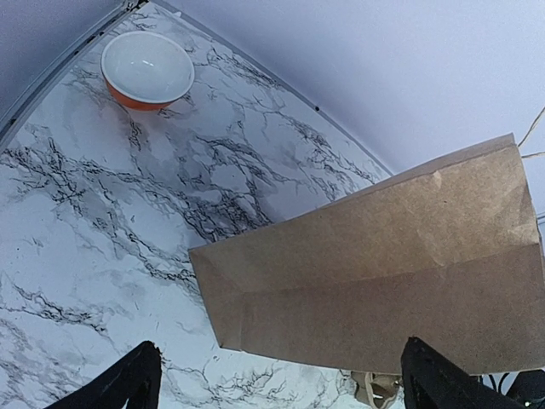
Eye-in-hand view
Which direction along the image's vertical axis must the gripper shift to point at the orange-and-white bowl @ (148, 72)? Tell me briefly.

The gripper should go up.

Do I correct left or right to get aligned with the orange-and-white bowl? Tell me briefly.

The orange-and-white bowl? left.

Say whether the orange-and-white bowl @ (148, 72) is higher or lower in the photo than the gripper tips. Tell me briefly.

In the photo, the orange-and-white bowl @ (148, 72) appears higher than the gripper tips.

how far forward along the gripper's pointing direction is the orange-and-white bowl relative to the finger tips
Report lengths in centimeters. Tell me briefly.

30.1 centimeters.

